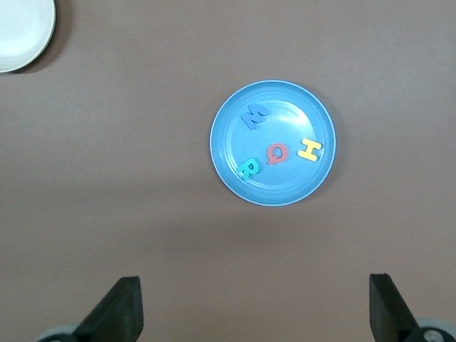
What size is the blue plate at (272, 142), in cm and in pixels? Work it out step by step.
Actual span ≈ 19.8 cm
Opposite edges: (273, 80), (273, 205)
Apparent span = 205 - 80 = 125 px
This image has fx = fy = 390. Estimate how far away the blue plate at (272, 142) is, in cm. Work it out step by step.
Distance = focal length · actual span / apparent span = 390 · 19.8 / 125 = 61.8 cm
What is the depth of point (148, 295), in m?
0.659
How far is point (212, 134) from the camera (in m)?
0.613
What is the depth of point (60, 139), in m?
0.657
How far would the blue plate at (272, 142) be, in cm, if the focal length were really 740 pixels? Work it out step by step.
Distance = focal length · actual span / apparent span = 740 · 19.8 / 125 = 117.2 cm
